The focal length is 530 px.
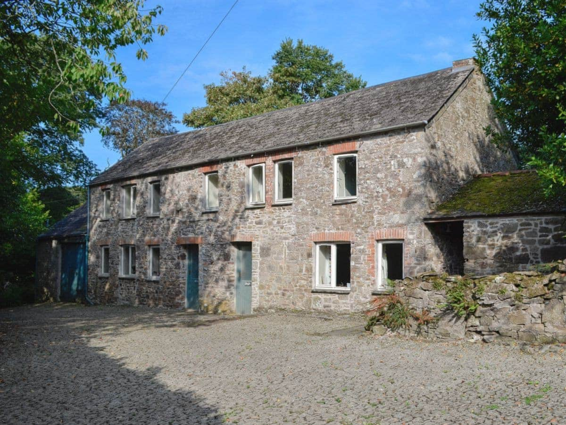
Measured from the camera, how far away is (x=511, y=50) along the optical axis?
1100 cm

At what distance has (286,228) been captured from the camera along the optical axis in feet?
55.4

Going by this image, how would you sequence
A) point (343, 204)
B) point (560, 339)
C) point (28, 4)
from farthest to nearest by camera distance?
point (343, 204)
point (28, 4)
point (560, 339)

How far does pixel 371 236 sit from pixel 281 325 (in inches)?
138

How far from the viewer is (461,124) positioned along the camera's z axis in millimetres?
16219

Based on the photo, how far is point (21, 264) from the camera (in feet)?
100

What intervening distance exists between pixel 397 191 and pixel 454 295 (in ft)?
15.6

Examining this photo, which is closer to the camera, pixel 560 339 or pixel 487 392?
pixel 487 392

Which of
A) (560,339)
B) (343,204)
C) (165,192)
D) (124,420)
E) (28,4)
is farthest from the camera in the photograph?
(165,192)

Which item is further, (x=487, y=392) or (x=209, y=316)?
(x=209, y=316)

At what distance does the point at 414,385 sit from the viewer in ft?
24.7

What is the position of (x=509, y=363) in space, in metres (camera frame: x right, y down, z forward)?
(3.59, 2.39, 8.45)

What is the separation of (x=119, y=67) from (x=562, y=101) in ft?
28.6

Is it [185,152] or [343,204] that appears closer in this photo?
[343,204]

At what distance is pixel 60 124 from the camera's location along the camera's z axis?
1380 centimetres

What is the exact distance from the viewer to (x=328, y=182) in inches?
629

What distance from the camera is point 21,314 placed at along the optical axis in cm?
2048

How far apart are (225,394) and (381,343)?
4.28m

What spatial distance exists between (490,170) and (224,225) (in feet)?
30.3

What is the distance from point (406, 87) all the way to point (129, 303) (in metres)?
14.0

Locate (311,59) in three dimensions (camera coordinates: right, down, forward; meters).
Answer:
(1.88, -10.24, 35.78)

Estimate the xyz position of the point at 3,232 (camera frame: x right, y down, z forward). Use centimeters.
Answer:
(-973, 70, 1853)

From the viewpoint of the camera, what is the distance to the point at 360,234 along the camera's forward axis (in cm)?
1512
